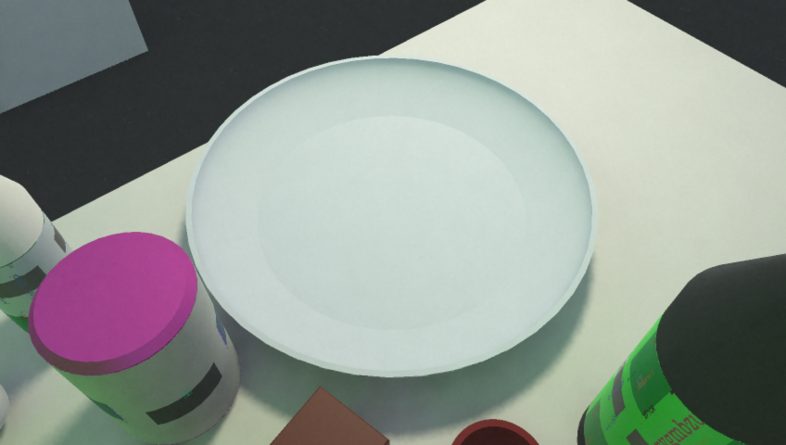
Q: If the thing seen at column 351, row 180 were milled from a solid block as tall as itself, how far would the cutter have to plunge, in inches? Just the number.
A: 1.1
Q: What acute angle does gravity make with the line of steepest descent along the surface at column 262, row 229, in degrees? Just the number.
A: 89
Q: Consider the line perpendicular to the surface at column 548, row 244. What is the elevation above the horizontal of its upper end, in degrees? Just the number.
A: 64
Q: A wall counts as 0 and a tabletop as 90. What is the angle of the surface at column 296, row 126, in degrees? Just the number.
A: 65
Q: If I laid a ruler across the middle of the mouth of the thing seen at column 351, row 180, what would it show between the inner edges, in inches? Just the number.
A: 10.7
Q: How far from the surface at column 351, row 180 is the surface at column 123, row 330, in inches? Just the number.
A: 8.7
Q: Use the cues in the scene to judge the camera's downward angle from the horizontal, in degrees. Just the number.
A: 53
